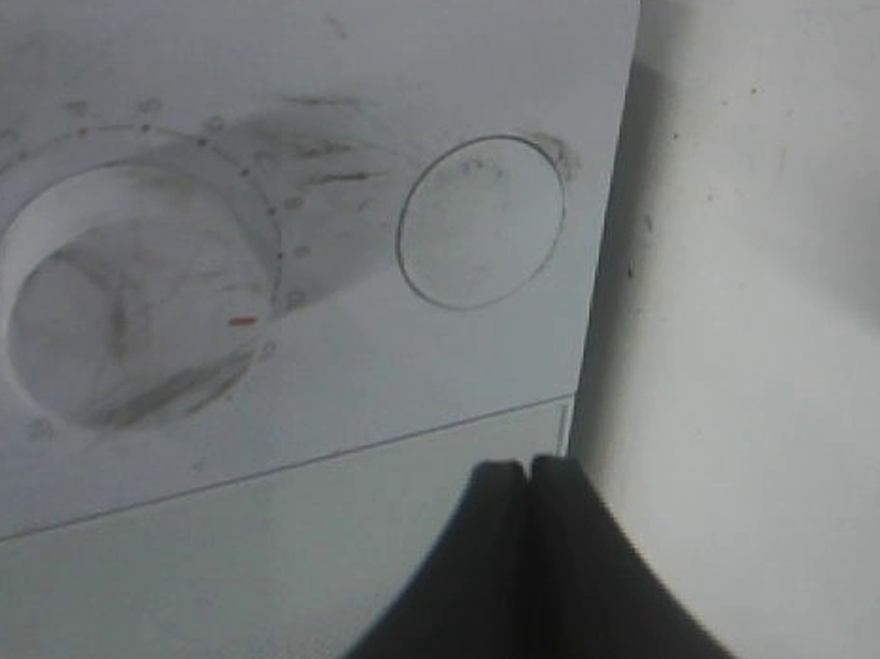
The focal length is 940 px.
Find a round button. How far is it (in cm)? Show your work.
Position in the image: (480, 219)
Edge pixels: (411, 284), (550, 161)
Size in pixels = √((550 − 411)² + (284 − 161)²) = 186 px
True size ≈ 3.5 cm
Distance = focal length × true size ÷ size in pixels = 940 × 3.5 ÷ 186 = 17.7 cm
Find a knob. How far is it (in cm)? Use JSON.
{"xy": [133, 299], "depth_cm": 13.5}
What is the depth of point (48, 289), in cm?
12.9
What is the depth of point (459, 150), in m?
0.170
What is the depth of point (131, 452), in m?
0.165
